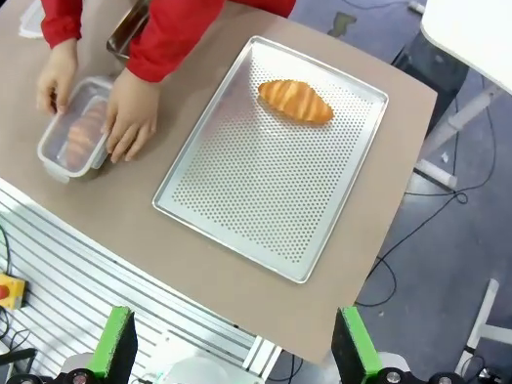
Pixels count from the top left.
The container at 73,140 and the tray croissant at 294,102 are 0.429 metres apart.
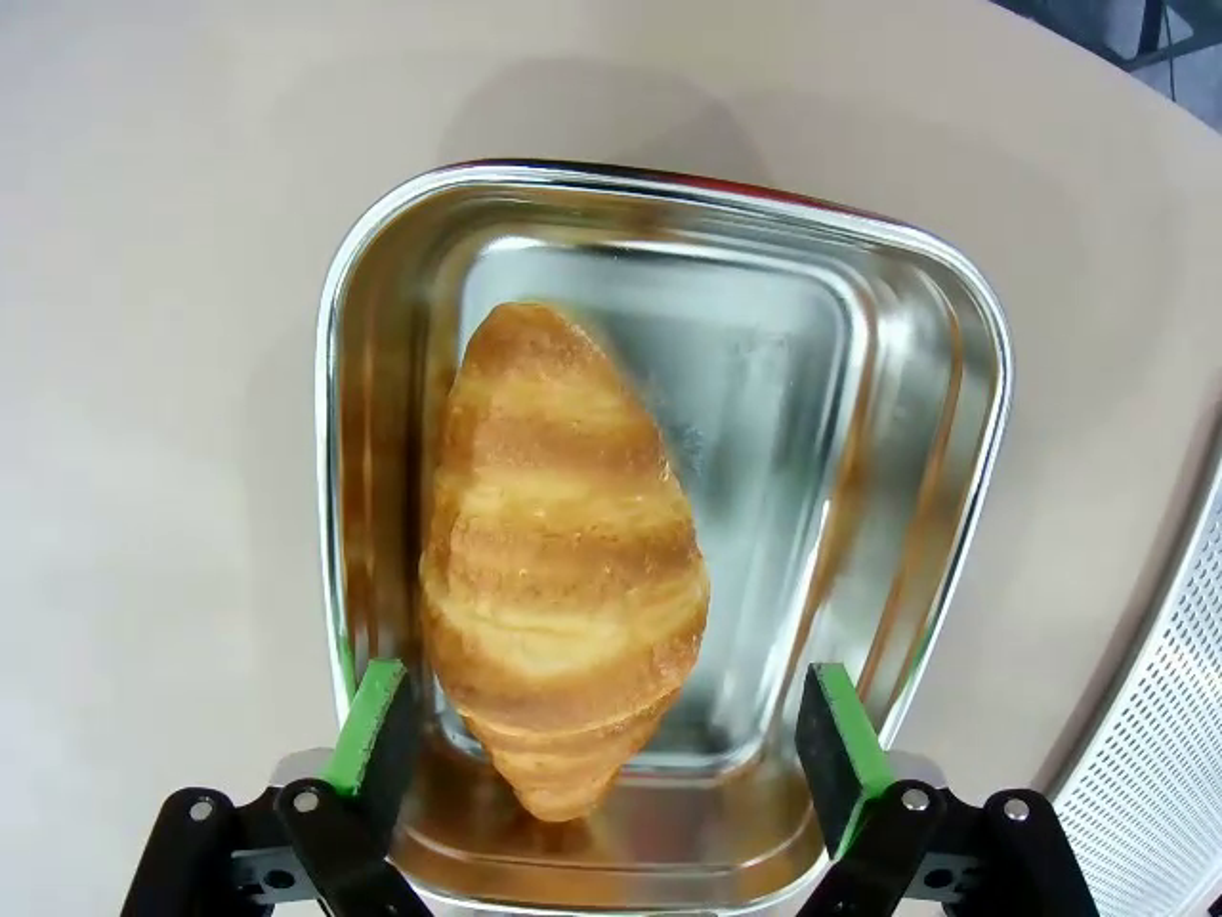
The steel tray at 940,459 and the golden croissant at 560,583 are 0.083 metres apart.
